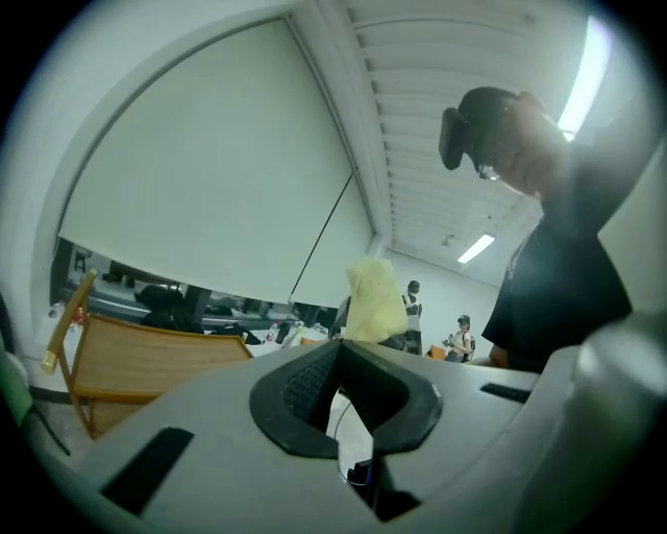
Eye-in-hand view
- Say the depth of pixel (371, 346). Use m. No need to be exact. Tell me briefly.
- Maybe 0.1 meters.
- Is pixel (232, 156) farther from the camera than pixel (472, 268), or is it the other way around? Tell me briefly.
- Pixel (472, 268) lies farther out.
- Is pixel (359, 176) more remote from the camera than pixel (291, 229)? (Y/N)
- Y
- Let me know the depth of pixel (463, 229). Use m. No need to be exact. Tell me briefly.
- Maybe 2.3 meters.
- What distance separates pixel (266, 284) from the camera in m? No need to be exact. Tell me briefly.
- 1.2 meters, roughly.
